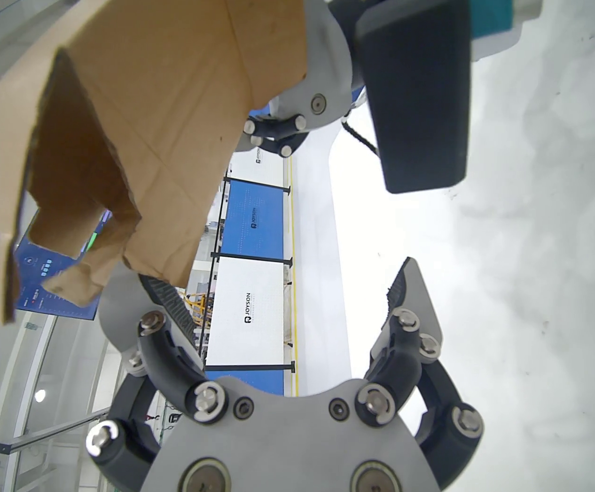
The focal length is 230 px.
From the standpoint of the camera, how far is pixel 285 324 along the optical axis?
305.6 centimetres

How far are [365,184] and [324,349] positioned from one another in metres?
1.84

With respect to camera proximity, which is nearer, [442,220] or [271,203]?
[442,220]

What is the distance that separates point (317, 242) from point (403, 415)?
87.37 inches

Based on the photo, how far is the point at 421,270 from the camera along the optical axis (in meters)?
0.34

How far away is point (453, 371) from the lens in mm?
270

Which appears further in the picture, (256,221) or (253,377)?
(256,221)

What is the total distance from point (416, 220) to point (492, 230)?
0.12 m

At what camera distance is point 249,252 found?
3.22 m

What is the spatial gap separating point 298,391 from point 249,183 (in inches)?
121.46

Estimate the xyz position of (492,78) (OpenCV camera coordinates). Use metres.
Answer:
(0.242, -0.208, 0.266)

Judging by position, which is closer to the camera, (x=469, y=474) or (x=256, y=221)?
(x=469, y=474)

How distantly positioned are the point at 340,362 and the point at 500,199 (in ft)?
5.81

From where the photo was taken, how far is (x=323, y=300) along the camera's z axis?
85.29 inches

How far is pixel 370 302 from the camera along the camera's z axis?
445 millimetres

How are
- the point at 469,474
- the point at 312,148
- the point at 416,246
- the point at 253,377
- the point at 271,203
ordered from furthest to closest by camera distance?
the point at 271,203 → the point at 312,148 → the point at 253,377 → the point at 416,246 → the point at 469,474

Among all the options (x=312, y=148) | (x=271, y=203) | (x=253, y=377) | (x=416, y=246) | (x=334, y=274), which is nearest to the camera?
(x=416, y=246)

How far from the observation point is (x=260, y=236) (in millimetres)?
3379

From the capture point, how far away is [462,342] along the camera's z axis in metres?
0.27

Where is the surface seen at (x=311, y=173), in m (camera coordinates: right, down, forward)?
(0.190, -0.950, 3.009)

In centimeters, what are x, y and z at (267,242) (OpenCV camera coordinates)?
(-44.5, -4.7, 337.0)

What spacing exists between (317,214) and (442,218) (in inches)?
91.36

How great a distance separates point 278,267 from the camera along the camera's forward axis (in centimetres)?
326.7
